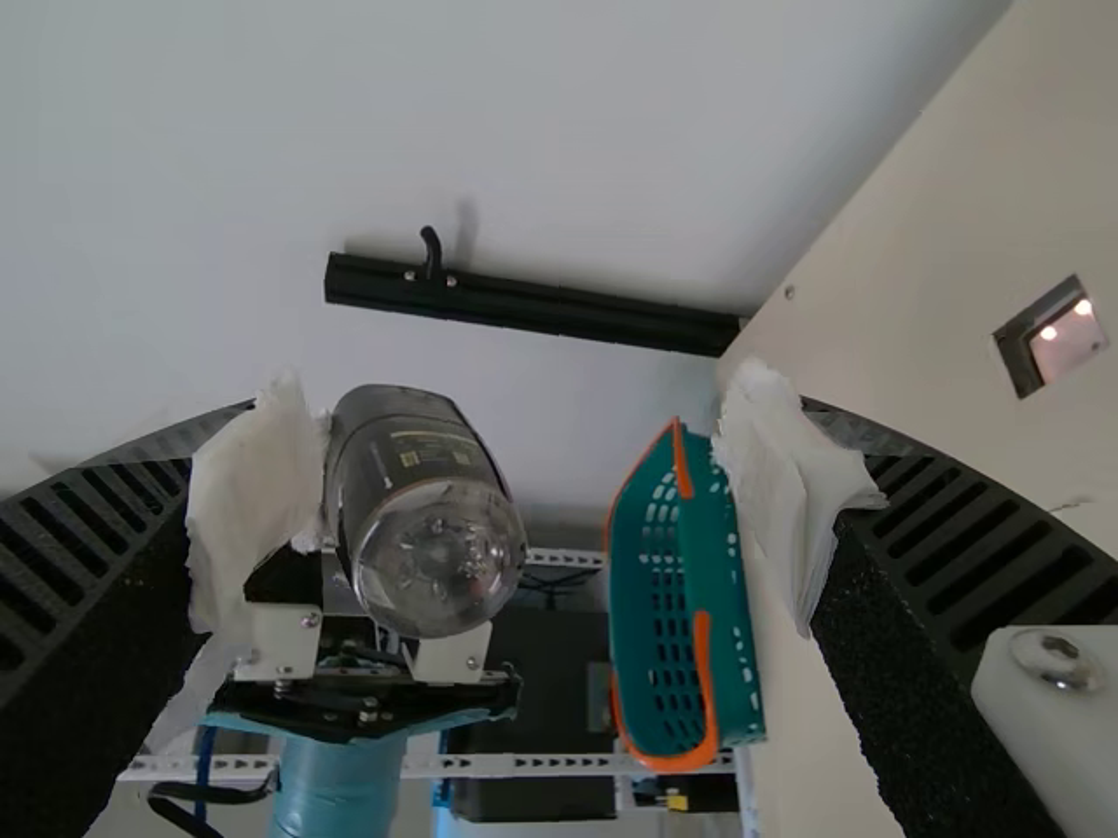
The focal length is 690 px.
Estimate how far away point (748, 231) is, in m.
0.697
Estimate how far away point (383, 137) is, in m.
0.602
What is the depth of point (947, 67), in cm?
52.6
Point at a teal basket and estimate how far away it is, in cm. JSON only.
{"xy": [685, 563], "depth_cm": 71.8}
